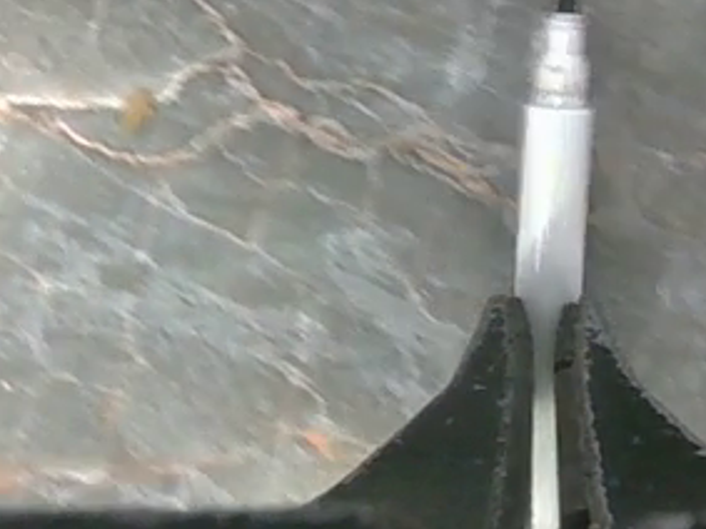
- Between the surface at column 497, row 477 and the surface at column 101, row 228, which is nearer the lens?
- the surface at column 497, row 477
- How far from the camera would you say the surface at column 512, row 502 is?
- 8 cm
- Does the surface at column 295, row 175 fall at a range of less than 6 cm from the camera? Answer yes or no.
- no
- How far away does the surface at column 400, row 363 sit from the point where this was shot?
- 16 cm
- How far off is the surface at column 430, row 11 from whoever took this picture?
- 15 cm
